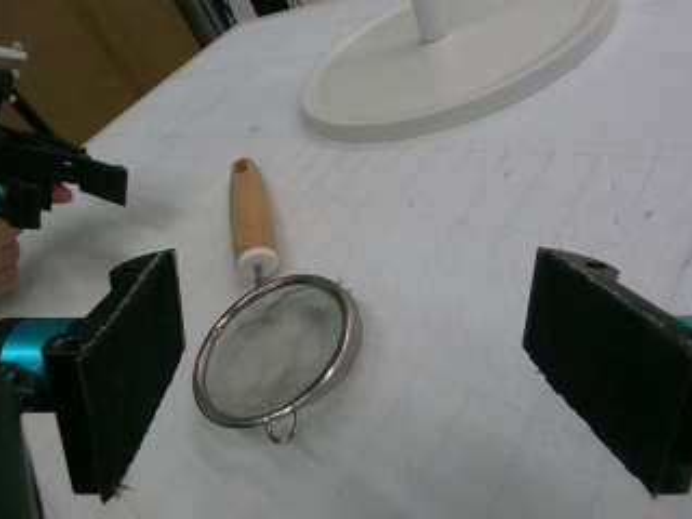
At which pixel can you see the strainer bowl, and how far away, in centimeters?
[280, 347], 19.4 centimeters

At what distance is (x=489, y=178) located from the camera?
0.717ft

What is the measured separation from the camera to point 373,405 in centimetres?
15.9

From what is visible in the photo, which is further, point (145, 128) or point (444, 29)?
point (145, 128)

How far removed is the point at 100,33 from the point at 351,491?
204.6cm

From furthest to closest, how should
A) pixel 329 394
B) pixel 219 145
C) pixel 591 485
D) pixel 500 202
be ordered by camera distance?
pixel 219 145 → pixel 500 202 → pixel 329 394 → pixel 591 485

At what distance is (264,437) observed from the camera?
166mm

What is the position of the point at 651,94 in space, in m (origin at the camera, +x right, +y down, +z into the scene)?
(0.133, -0.072, 0.217)

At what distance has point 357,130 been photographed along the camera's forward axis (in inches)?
11.17

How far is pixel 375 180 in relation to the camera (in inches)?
9.99

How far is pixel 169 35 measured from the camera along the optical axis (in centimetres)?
187.7

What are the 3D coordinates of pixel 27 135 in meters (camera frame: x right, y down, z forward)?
(-0.217, -0.085, 0.301)

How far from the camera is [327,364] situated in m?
0.178

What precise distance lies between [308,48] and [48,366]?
18.09 inches

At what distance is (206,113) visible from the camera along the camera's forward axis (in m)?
0.450

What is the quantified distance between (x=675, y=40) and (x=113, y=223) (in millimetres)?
367

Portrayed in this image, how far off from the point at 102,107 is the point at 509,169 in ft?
6.340

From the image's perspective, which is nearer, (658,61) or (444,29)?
(658,61)
